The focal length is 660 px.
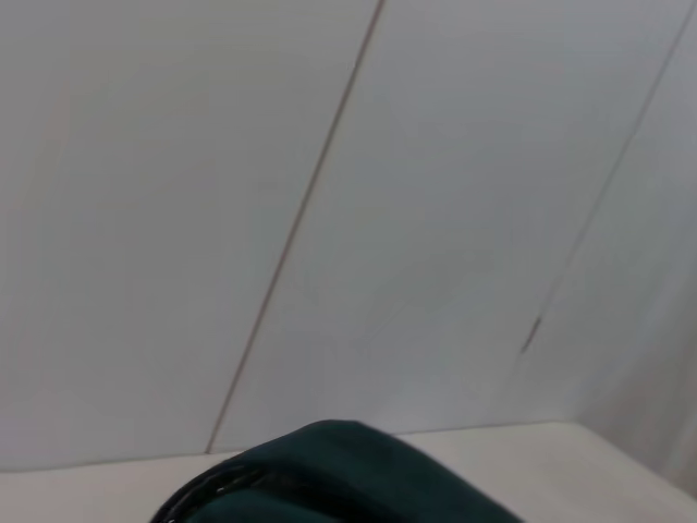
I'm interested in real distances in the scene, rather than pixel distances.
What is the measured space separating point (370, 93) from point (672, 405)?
946mm

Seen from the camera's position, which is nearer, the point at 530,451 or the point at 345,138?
the point at 345,138

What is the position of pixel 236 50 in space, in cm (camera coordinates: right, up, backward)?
(-6.0, 12.2, -37.9)

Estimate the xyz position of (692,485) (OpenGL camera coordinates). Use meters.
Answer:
(0.773, -0.488, -1.476)

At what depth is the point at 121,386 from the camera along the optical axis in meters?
0.432

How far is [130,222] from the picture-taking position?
15.15 inches

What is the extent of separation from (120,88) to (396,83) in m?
0.193

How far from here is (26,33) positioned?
312 millimetres

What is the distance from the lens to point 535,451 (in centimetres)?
77.0

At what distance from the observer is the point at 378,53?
0.441m

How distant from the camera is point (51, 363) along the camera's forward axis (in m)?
0.394

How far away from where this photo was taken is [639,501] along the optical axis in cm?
75.9

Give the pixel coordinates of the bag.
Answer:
[350,479]

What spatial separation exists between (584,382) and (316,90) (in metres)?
0.625

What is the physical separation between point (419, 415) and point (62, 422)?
363 mm

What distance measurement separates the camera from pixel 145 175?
14.88 inches

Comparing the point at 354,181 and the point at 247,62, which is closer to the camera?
the point at 247,62

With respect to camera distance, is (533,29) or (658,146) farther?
(658,146)
